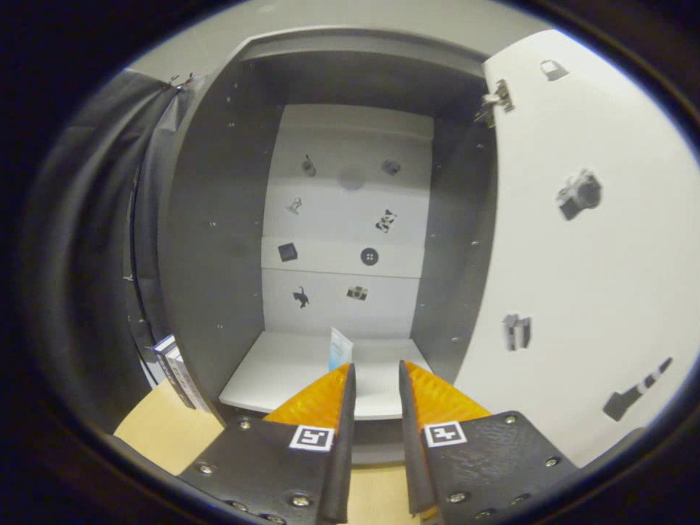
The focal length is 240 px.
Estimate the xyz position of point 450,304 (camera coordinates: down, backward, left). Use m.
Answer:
(0.075, -0.345, -0.156)

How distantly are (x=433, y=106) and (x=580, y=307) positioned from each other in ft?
1.712

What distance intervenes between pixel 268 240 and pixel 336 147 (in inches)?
10.88

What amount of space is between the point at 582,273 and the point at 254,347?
508 mm

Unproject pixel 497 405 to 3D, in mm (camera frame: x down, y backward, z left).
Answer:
(173, -170, -150)

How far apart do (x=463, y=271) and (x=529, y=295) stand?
0.479ft

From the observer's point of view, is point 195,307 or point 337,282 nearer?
point 195,307

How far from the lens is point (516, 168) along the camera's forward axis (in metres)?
0.184

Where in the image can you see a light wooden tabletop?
(160,430)

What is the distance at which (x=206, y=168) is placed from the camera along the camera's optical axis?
0.235 metres

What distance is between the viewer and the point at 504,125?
0.620 ft

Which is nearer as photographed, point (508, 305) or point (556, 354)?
point (556, 354)

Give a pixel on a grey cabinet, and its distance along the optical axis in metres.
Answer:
(211,240), 0.281 metres

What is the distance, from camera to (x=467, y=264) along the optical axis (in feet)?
0.991

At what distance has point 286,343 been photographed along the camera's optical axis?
459 millimetres

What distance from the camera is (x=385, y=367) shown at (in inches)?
15.52

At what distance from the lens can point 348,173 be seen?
1.608 feet

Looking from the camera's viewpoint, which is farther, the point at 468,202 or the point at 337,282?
the point at 337,282

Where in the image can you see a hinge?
(499,98)

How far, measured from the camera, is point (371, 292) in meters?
0.526
